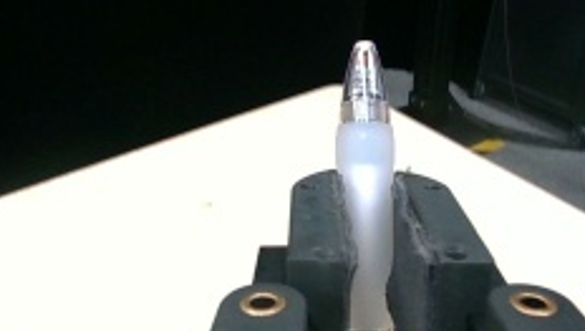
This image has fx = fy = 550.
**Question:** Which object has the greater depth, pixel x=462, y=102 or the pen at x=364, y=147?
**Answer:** Pixel x=462, y=102

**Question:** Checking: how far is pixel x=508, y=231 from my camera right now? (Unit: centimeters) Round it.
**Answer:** 39 cm

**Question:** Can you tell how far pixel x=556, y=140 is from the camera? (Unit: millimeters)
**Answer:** 1640 mm

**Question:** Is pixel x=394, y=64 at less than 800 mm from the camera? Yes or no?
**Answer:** No

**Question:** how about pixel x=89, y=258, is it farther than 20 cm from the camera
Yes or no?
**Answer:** Yes

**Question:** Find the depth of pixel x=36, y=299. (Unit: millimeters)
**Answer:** 354 mm

